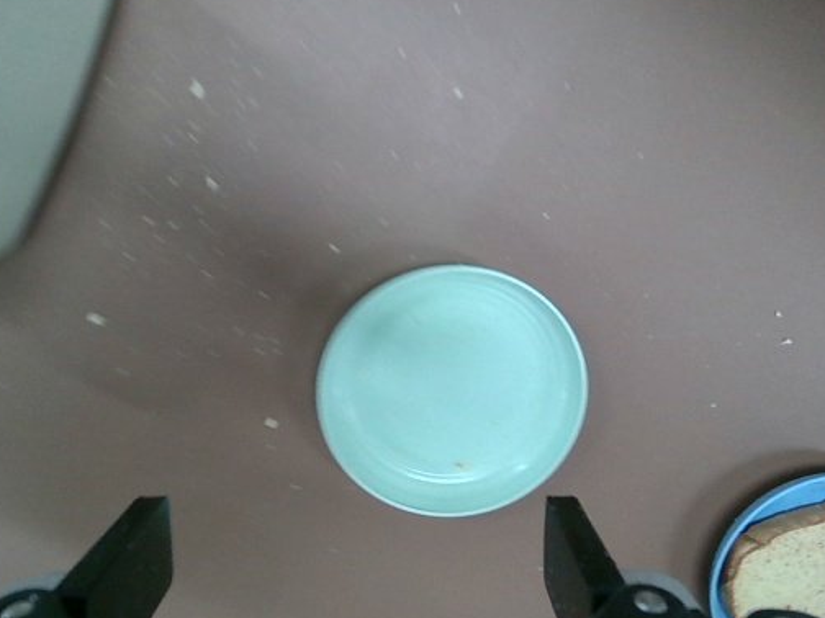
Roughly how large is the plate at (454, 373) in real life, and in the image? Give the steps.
Real size ≈ 20.2 cm
Edge pixels: (318, 390), (586, 390)
Size in the image = 586 - 318 = 268 px
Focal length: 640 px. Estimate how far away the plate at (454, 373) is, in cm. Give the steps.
Depth = focal length * real size / size in the image = 640 * 20.2 / 268 = 48.2 cm
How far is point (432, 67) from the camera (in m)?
0.44
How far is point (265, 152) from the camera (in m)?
0.45
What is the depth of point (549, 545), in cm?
14.6
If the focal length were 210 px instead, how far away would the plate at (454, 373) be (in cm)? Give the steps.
Depth = focal length * real size / size in the image = 210 * 20.2 / 268 = 15.8 cm
